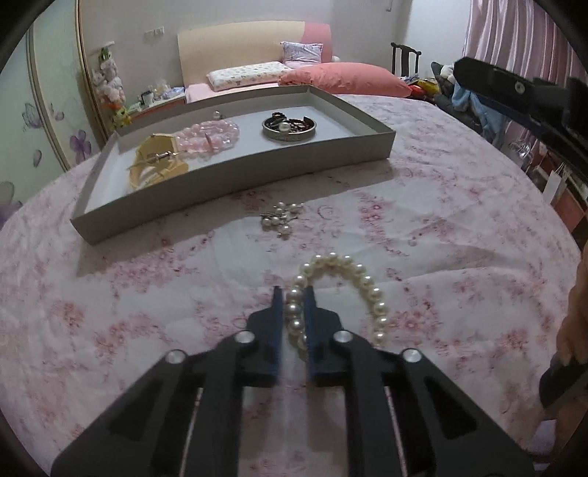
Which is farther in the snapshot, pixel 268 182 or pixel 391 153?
pixel 391 153

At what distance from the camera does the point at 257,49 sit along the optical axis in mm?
1465

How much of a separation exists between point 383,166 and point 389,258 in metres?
0.118

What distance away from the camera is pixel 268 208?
0.173 meters

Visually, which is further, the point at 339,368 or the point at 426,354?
the point at 426,354

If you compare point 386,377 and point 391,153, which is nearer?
point 386,377

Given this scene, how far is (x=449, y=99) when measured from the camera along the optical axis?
1.294 meters

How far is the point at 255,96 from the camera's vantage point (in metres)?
0.297

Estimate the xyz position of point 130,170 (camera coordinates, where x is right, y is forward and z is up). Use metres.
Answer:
(-0.155, 0.166, 0.066)

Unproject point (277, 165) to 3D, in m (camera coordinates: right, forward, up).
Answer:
(-0.013, 0.178, 0.061)

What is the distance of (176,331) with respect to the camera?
111 millimetres

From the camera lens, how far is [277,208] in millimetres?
171

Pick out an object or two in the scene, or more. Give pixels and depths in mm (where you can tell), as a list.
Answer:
- white pearl bracelet [368, 286]
- grey tray [235, 184]: 175 mm
- pink bead bracelet [210, 138]
- single loose pearl [217, 115]: 282 mm

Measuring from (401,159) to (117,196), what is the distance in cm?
32.1

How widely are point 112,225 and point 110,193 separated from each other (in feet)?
0.263

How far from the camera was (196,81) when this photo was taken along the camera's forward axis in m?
1.476

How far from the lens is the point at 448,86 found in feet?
4.036

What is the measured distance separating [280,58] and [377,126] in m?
2.097
